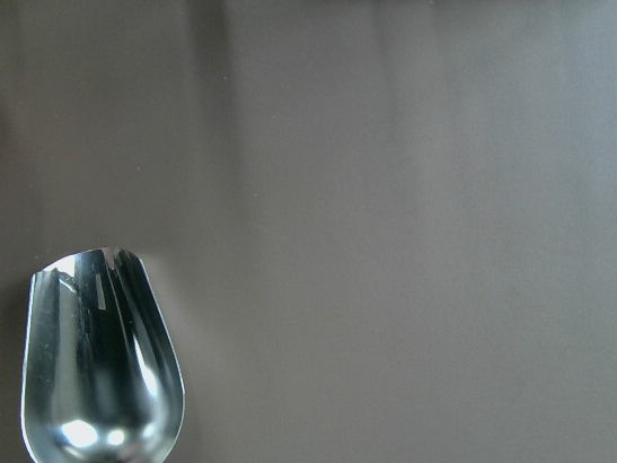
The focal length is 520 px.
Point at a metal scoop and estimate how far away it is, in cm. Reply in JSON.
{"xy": [103, 394], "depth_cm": 31.7}
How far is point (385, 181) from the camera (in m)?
0.35
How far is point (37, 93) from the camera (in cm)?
33.9
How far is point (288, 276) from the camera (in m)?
0.35
